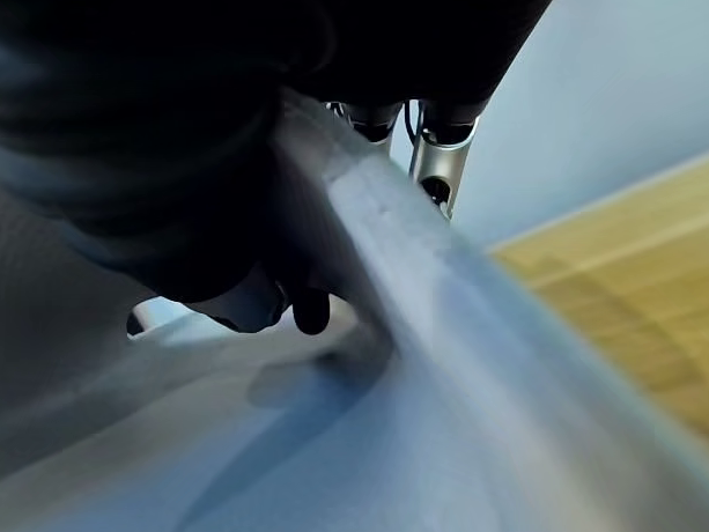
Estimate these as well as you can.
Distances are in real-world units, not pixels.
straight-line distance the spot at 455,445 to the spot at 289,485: 1.9 inches
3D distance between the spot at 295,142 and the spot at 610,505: 3.4 inches
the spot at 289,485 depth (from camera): 3.9 inches
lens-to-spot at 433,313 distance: 2.8 inches
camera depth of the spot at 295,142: 3.0 inches
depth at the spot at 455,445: 3.2 inches
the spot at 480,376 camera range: 2.6 inches
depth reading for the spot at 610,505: 2.4 inches
